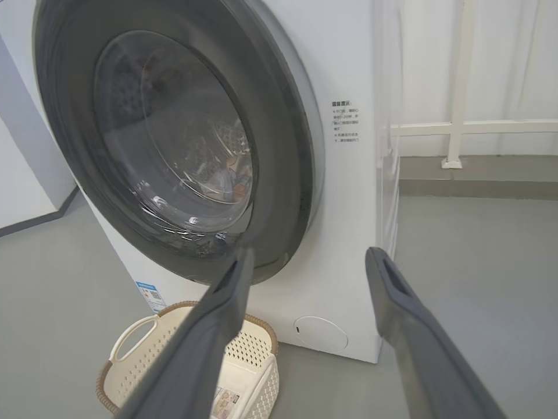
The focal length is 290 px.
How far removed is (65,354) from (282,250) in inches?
26.58

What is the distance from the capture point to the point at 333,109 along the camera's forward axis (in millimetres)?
302

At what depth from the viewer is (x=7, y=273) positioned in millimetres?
1118

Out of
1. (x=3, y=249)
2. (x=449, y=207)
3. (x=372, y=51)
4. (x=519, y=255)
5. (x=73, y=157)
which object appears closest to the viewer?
(x=372, y=51)

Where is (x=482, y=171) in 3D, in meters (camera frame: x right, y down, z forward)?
(0.749, -0.139, 0.996)

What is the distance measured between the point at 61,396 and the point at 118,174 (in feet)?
1.61

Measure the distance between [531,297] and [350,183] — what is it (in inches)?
22.47

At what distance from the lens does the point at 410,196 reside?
1.05 metres

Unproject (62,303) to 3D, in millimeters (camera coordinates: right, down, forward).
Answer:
(-642, 279, 884)

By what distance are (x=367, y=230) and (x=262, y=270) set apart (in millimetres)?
157

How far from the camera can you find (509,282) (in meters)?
0.63

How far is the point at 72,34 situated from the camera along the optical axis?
1.220 feet

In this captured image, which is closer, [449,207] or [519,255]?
[519,255]

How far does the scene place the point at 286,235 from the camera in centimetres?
36.1

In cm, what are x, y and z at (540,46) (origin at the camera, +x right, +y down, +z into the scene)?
(80.6, -50.3, 79.6)

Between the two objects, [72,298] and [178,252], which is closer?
[178,252]

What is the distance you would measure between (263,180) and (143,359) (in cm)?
43.6

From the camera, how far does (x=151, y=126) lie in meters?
0.51

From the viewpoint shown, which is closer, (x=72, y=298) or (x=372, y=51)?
(x=372, y=51)

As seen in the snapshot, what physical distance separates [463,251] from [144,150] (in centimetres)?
81.0

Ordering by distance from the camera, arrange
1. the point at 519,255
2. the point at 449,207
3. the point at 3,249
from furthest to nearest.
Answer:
the point at 3,249
the point at 449,207
the point at 519,255

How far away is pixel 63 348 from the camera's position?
2.368ft

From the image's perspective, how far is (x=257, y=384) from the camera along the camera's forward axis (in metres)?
0.41
